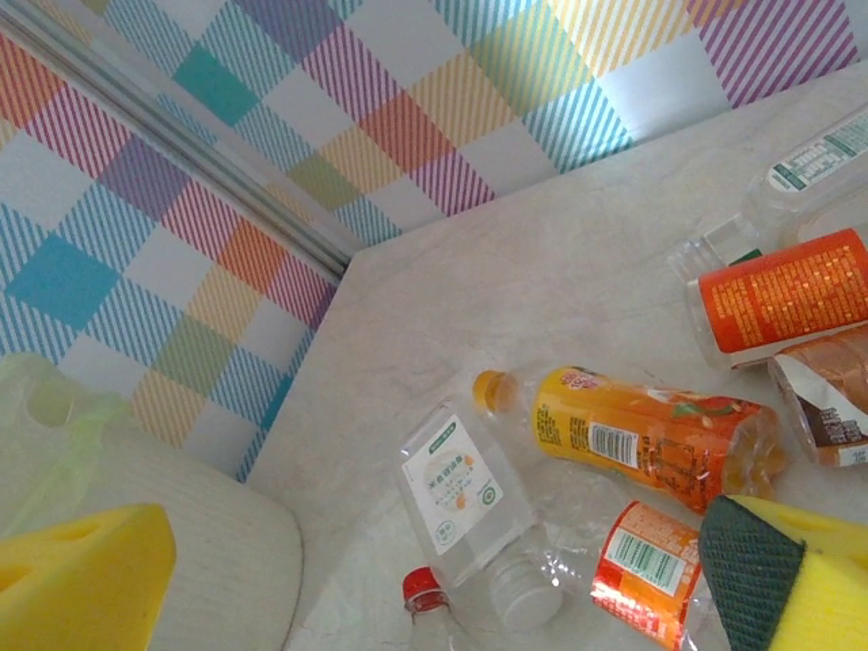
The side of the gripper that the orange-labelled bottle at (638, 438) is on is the right.
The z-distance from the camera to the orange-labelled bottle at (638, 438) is 11 in.
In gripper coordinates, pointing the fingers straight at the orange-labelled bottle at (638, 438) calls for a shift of 4 in right and 4 in down.
